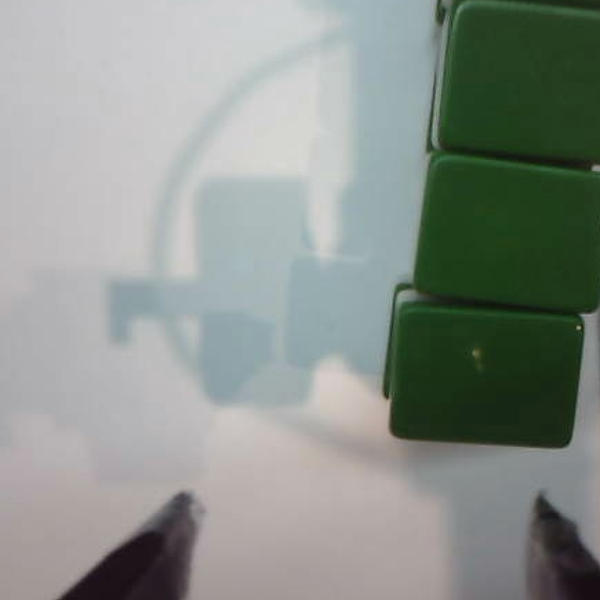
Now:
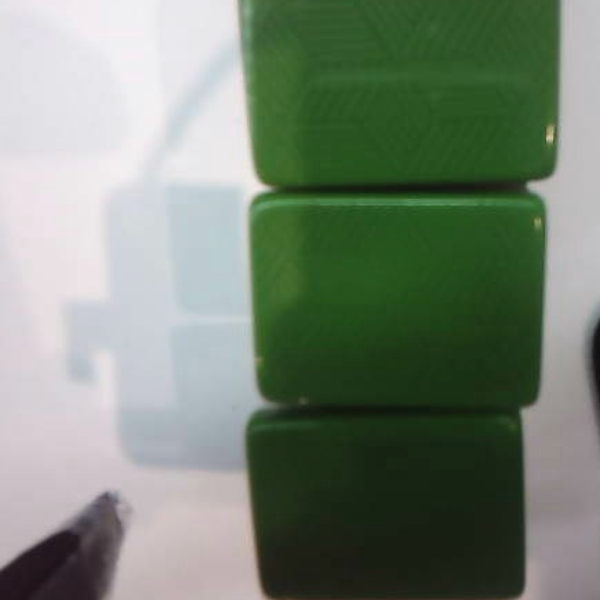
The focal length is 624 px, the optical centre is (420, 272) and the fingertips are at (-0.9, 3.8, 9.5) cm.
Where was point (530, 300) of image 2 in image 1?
out of view
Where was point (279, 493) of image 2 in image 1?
[417, 357]
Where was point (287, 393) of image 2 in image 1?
[436, 287]
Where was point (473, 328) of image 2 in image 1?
[565, 256]
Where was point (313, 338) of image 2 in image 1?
[461, 251]
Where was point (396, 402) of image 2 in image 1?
[507, 300]
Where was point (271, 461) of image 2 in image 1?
[416, 334]
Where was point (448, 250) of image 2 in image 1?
[558, 203]
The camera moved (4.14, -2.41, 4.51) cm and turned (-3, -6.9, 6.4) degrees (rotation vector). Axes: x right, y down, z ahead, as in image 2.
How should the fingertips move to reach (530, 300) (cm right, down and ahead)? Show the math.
Match in image 1: out of view, so can't triangulate
Estimated depth ≈ 9.1 cm
Right of the camera = (x - centre x) · depth / focal length = (530 - 420) · 9.1 / 624 = 1.6 cm
Down from the camera = (y - centre y) · depth / focal length = (300 - 272) · 9.1 / 624 = 0.4 cm
From the fingertips = (right, down, depth) - fingertips = (1.6, 0.4, 9.1) - (-0.9, 3.8, 9.5) = (2.5, -3.4, -0.4) cm
Between the fingers? no
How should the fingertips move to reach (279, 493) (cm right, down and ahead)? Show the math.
Match in image 1: (417, 357)
Lens distortion: small
Without the rotation = (417, 357) rotated by (3, 6.9, -6.4) degrees = (500, 320)
Disparity in x = 500 - 279 = 221 px
Pixels from centre = 500 - 420 = 80 px
Depth = (focal length · move right - pixels from centre · move ahead) / disparity = (624 · 4.14 - 80 · 4.51) / 221 = (2583.36 - 360.8) / 221 = 2222.56 / 221 = 10.1 cm
Right of the camera = (x - centre x) · depth / focal length = (279 - 420) · 10.1 / 624 = -2.3 cm
Down from the camera = (y - centre y) · depth / focal length = (493 - 272) · 10.1 / 624 = 3.6 cm
From the fingertips = (right, down, depth) - fingertips = (-2.3, 3.6, 10.1) - (-0.9, 3.8, 9.5) = (-1.4, -0.2, 0.6) cm
Between the fingers? maybe
